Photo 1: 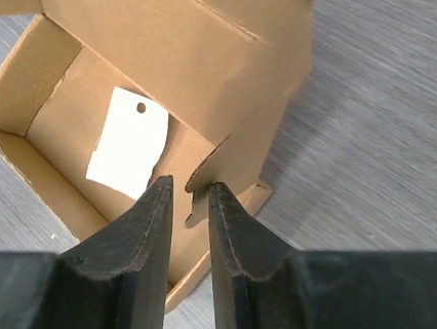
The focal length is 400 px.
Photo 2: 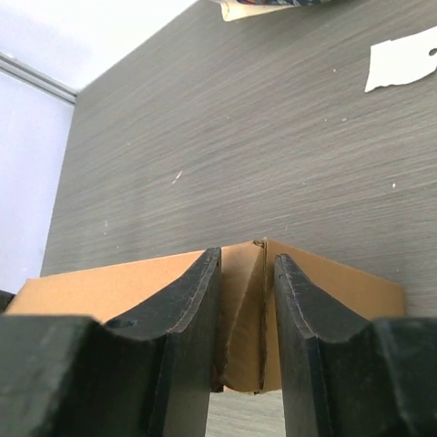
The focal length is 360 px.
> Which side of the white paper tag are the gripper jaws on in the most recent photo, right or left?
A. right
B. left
B
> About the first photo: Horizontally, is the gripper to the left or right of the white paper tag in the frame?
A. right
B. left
A
